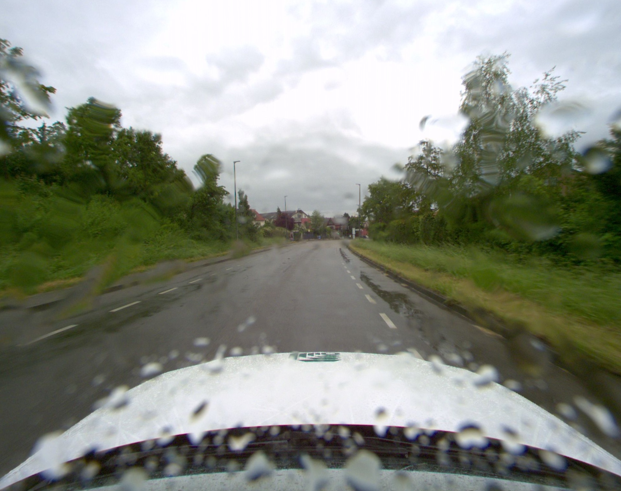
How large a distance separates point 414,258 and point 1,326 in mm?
11773

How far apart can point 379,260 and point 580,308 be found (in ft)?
38.4

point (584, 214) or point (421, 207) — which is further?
point (421, 207)

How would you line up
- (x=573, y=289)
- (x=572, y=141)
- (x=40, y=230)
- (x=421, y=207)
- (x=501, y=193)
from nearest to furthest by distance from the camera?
(x=573, y=289) < (x=40, y=230) < (x=572, y=141) < (x=501, y=193) < (x=421, y=207)

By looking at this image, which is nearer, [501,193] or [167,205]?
[501,193]

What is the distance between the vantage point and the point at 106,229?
1510 cm

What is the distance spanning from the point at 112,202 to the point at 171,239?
22.1 ft

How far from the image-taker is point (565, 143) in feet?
47.9

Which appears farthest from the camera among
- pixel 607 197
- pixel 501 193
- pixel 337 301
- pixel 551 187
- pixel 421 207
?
pixel 421 207

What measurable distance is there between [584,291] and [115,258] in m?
14.4

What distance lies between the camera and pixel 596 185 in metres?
7.60

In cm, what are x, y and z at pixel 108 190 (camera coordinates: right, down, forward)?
(-1604, -431, 2470)

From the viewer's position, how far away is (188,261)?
1720 centimetres

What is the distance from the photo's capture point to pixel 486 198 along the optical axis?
16063 millimetres

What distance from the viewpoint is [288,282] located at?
1030 cm

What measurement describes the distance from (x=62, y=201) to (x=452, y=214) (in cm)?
2088

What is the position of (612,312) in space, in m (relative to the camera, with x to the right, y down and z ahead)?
(4.00, 0.88, 4.21)

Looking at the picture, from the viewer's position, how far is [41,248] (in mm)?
11054

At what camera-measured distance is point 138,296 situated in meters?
7.98

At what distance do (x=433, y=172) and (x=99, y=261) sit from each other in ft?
105

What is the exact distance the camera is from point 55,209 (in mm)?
14259

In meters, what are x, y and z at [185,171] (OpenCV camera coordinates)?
(-17.03, -9.89, 42.07)

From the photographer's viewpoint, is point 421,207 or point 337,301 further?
point 421,207
